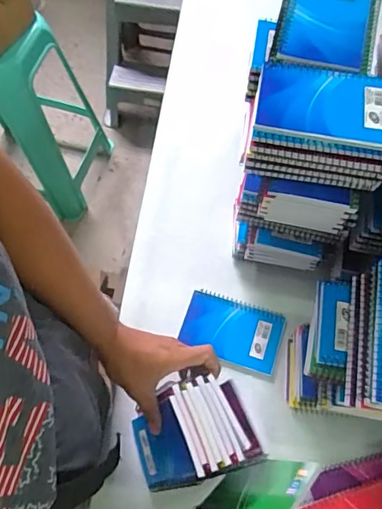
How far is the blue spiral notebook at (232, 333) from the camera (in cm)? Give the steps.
Edges: (183, 319), (279, 349)
True size ≈ 13.5 cm
Apparent size = √((279 − 183)² + (349 − 319)²) = 101 px
Focal length ≈ 460 px
Distance = focal length × true size / apparent size = 460 × 13.5 / 101 = 61.5 cm
